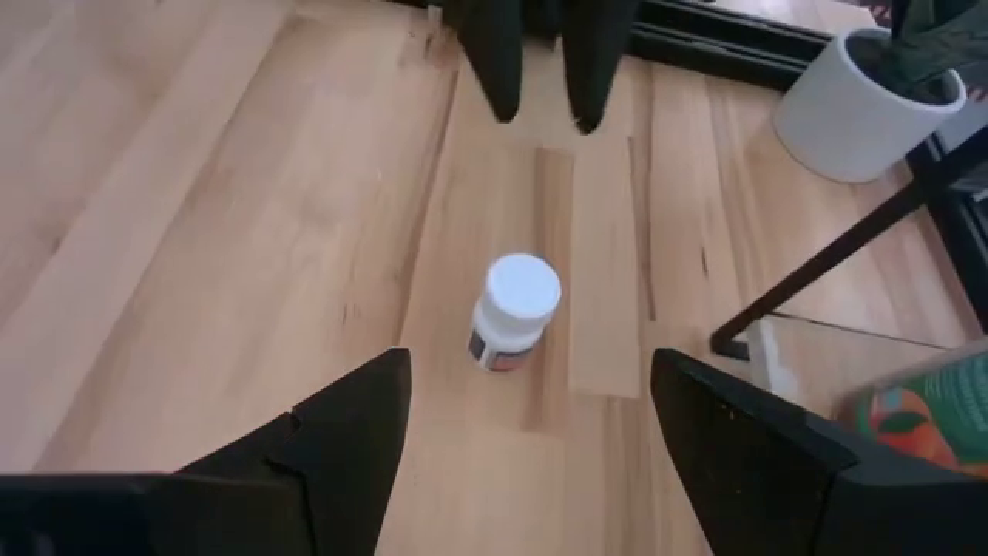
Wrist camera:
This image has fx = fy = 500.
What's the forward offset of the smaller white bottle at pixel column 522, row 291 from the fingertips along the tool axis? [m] 0.10m.
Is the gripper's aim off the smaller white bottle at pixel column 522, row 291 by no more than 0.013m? No.
